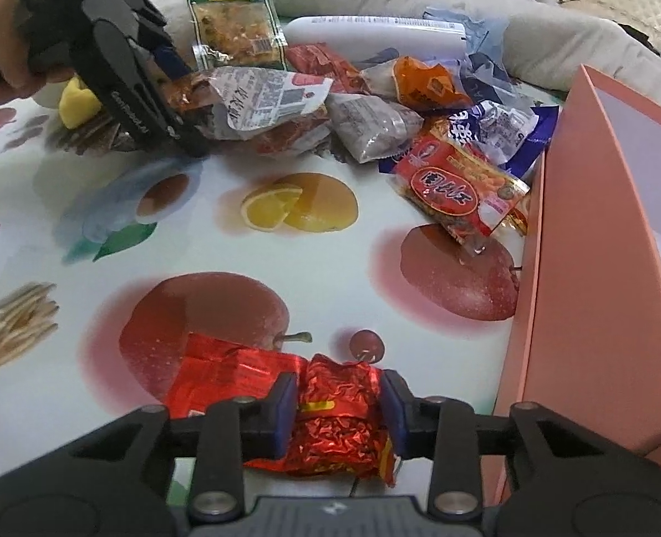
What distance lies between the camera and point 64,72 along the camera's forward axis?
0.20 metres

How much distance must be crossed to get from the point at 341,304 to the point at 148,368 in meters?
0.10

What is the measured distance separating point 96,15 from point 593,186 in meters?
0.27

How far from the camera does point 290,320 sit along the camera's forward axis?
0.681 feet

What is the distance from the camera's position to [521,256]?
10.68 inches

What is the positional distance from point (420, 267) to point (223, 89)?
18.9 centimetres

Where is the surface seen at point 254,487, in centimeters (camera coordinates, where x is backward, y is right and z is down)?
(-13.2, -2.8, 7.9)

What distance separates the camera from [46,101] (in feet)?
0.97

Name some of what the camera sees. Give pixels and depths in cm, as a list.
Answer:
- red foil packet [330,420]: 13.5 cm

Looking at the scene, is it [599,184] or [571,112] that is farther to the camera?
[571,112]

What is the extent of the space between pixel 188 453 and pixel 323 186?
9.05 inches

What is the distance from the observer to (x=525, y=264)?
0.819ft

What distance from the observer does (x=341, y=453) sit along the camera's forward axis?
129 mm

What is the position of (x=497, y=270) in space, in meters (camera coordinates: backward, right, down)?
(-0.256, 0.110, 0.001)

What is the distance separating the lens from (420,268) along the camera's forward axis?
0.811 ft

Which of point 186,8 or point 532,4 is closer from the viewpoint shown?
point 186,8

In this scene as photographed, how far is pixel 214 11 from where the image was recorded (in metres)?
0.34

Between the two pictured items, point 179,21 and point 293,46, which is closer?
point 179,21
